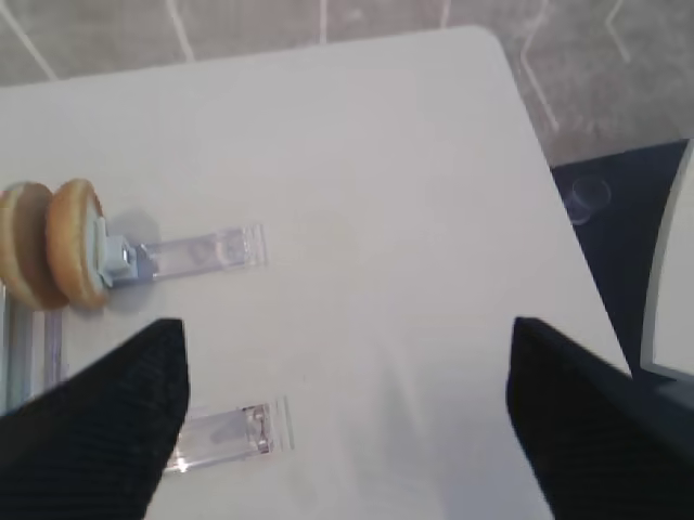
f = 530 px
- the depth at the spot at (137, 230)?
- 462 mm
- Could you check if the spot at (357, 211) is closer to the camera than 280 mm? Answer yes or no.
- No
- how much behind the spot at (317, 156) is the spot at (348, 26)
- 873 mm
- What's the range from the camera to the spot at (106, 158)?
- 489 mm
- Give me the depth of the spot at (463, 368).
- 423 mm
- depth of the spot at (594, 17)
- 1628 mm
